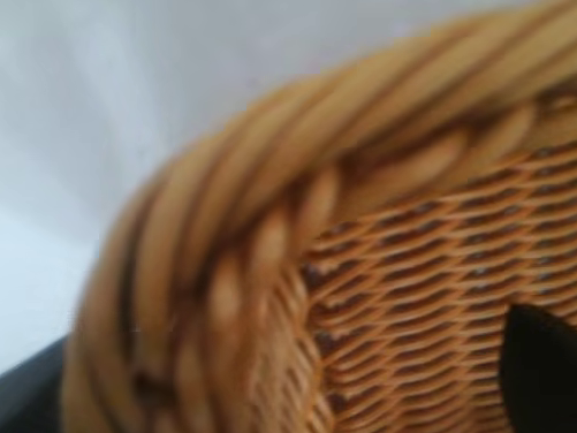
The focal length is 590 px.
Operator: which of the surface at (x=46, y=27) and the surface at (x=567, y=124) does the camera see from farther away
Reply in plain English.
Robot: Of the surface at (x=46, y=27) and the surface at (x=567, y=124), the one with the larger depth is the surface at (x=567, y=124).
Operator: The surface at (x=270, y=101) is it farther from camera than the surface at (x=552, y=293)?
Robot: No.
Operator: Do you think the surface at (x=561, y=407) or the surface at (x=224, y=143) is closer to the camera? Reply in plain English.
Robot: Out of the surface at (x=561, y=407) and the surface at (x=224, y=143), closest to the camera is the surface at (x=561, y=407).
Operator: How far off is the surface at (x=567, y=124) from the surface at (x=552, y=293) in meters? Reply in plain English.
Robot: The distance of the surface at (x=552, y=293) from the surface at (x=567, y=124) is about 0.051 meters.
